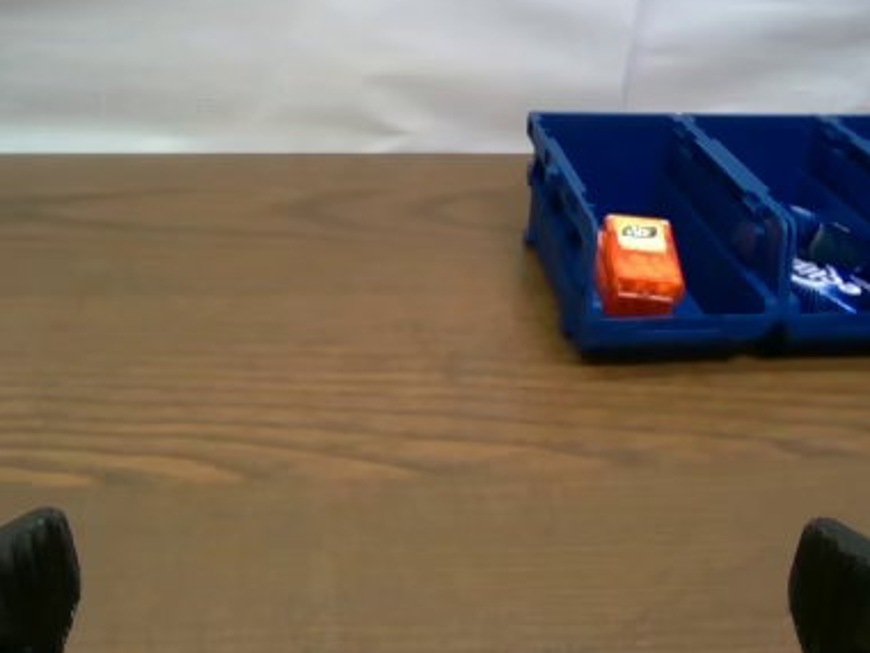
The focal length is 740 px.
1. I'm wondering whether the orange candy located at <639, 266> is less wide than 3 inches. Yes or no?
yes
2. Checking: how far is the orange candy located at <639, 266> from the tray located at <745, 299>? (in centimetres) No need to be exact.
I'd say 6 centimetres.
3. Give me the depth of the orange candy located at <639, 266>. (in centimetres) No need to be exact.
Maybe 38 centimetres.
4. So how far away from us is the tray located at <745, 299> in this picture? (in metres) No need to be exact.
Around 0.38 metres.
